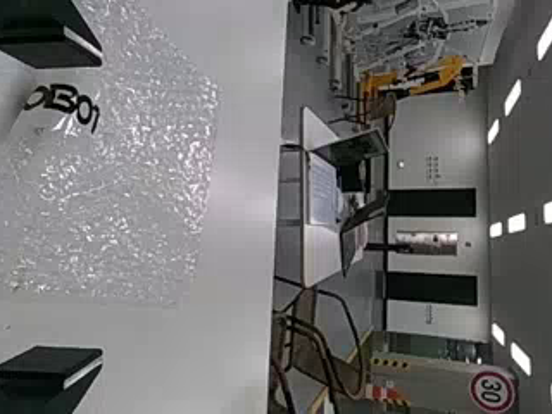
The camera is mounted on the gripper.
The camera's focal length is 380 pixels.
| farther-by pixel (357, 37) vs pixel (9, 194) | 15.3 ft |
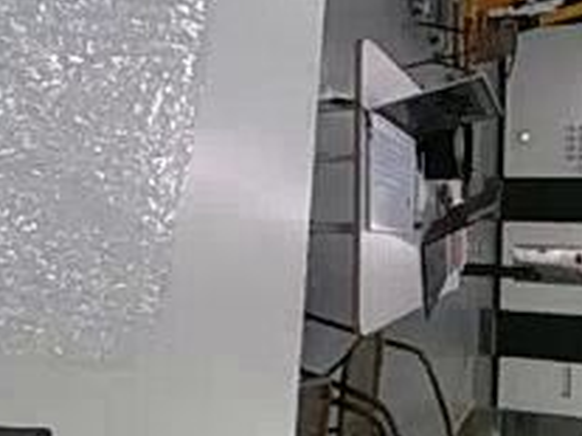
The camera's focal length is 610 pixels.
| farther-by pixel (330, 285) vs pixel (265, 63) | 7.7 ft |
